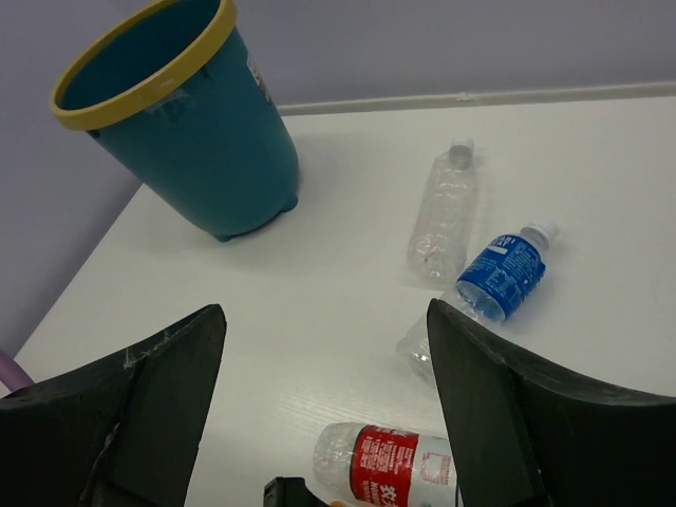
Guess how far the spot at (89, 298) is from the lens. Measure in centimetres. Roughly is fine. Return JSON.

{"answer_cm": 70}

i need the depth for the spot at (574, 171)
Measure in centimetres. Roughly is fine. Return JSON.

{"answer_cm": 50}

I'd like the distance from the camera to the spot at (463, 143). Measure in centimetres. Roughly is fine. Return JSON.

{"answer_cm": 52}

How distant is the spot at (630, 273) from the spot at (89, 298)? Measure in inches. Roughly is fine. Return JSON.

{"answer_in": 30}

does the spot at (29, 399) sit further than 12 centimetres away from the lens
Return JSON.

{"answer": false}

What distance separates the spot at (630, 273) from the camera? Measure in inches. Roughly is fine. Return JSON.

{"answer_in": 16}

